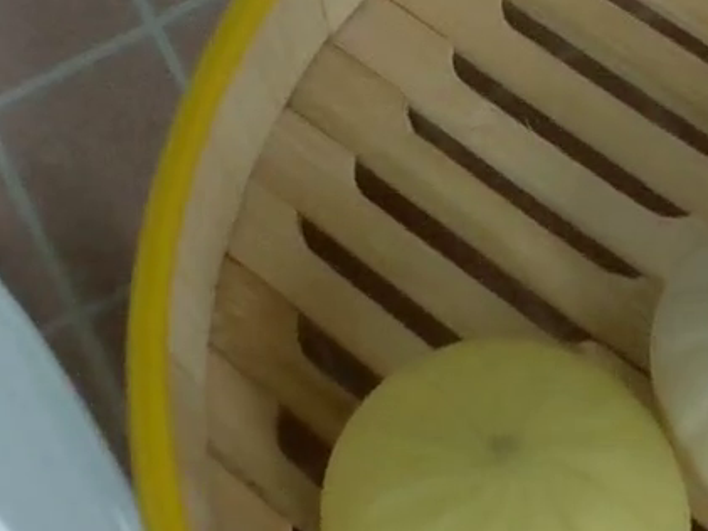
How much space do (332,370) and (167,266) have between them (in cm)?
4.5

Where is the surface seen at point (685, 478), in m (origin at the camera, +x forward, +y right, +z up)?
(0.244, 0.053, -0.034)

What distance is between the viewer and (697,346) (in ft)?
0.74

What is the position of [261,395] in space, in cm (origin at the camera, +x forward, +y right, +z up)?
(26.5, -1.6, -2.3)

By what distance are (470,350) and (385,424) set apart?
18mm

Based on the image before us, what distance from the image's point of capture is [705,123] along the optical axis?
0.899 feet

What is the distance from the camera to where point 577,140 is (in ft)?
0.91

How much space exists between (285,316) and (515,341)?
0.158 ft

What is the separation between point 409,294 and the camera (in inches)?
10.59

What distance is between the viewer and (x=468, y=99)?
27.8 cm

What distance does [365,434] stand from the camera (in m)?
0.23

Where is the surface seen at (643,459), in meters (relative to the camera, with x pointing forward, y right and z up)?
(0.223, 0.042, -0.028)

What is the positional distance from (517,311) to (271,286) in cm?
4.4

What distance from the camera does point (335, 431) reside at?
0.26m

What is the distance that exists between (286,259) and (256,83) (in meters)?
0.03

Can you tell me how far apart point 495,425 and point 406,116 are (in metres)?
0.08

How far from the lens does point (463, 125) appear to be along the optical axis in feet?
0.91

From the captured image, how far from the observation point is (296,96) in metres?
0.28
